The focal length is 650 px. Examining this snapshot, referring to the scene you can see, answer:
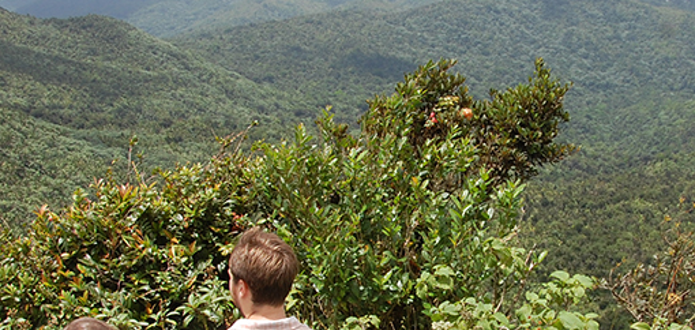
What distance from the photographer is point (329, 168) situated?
3.19 meters

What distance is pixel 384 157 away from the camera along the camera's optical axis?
331cm

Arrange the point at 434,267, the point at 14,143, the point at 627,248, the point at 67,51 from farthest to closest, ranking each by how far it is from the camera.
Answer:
the point at 67,51, the point at 14,143, the point at 627,248, the point at 434,267

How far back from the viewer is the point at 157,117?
57.7m

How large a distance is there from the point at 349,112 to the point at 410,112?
226 feet

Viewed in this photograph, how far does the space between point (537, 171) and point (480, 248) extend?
6.18 feet

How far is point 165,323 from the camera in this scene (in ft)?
10.5

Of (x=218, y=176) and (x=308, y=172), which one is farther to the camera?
(x=218, y=176)

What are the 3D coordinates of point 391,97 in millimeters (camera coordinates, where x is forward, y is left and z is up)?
(4306, -307, 448)

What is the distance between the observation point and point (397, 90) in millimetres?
4183

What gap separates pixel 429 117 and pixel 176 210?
5.43 ft

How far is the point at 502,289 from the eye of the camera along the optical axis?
309 cm

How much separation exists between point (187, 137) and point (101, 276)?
48.7m

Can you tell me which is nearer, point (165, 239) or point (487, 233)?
point (487, 233)

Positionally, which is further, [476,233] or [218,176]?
[218,176]

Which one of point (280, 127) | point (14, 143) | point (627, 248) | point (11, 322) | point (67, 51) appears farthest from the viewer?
point (67, 51)

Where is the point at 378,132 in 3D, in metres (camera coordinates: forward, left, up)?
(3.99, -0.20, 0.20)

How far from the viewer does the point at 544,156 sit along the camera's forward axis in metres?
4.27

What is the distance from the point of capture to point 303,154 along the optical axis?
124 inches

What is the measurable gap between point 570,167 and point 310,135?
5356 centimetres

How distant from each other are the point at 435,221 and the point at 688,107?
3137 inches

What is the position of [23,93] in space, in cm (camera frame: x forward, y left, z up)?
(5446, 2439, 547)

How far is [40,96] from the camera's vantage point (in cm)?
5479
